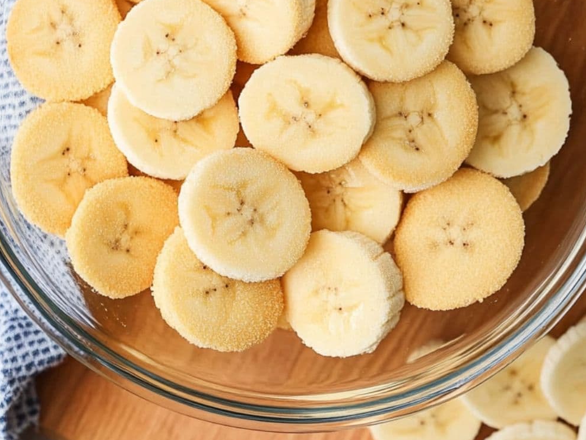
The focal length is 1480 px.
**Question:** Need depth of the banana slice at pixel (458, 242) from the camera.
**Answer:** 14.8 inches.

**Question:** What's the banana slice at pixel (458, 242)'s width?
**Answer:** 1.3 inches, roughly.

